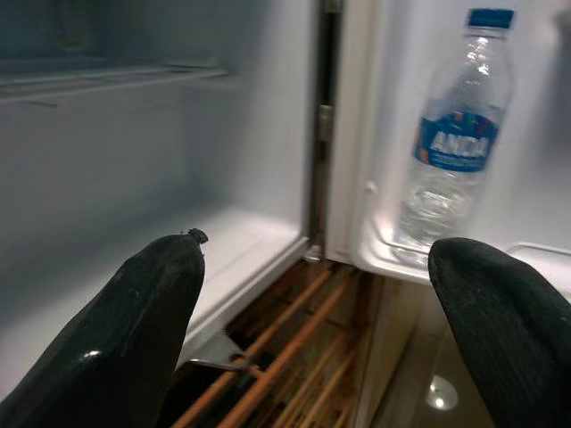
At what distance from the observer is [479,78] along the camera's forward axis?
0.27 meters

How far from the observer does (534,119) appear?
0.30 m

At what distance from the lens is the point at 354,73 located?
309 mm

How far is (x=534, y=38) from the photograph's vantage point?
10.84 inches

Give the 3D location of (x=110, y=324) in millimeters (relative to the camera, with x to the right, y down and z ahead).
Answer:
(-30, 19, 60)

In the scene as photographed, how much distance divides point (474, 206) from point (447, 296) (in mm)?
276

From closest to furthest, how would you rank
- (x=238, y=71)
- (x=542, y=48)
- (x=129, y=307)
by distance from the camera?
(x=129, y=307)
(x=542, y=48)
(x=238, y=71)

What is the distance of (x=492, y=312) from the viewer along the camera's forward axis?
0.236 feet

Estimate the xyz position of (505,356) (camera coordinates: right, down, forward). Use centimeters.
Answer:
(4.1, 2.7, 6.9)

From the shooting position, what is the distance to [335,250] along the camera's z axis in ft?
1.31

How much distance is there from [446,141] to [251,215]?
9.76 inches

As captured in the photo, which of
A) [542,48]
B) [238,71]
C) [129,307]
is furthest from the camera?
[238,71]

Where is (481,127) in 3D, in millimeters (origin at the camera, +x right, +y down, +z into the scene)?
(149, -66, 280)

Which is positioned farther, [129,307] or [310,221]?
[310,221]

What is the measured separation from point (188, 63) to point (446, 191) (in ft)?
1.04

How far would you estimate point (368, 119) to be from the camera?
1.072 ft

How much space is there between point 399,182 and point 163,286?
0.32 meters

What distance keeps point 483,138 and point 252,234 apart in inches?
10.57

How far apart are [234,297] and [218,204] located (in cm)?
16.0

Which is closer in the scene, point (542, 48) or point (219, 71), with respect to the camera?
point (542, 48)

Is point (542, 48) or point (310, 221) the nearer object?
point (542, 48)

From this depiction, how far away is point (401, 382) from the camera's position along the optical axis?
860 millimetres

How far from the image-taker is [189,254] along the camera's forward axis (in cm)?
8.6
